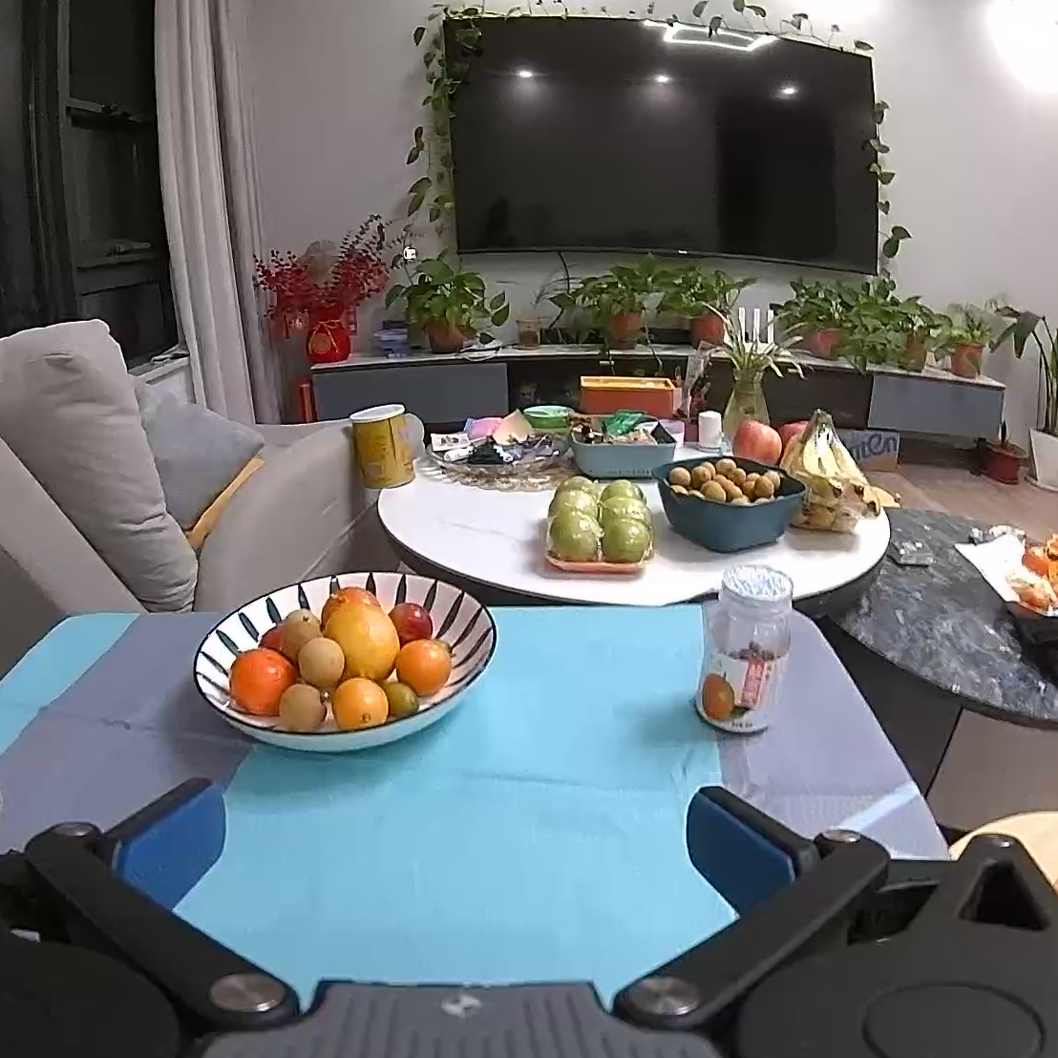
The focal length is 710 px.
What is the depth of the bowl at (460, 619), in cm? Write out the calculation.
True size ≈ 17.7 cm
Opposite edges: (199, 689), (496, 636)
Size in pixels = √((496 - 199)² + (689 - 636)²) = 302 px
Distance from the camera = focal length · true size / size in pixels = 710 · 17.7 / 302 = 41.6 cm
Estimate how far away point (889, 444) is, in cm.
235.6
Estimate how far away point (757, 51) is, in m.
1.820
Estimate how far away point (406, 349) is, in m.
2.465
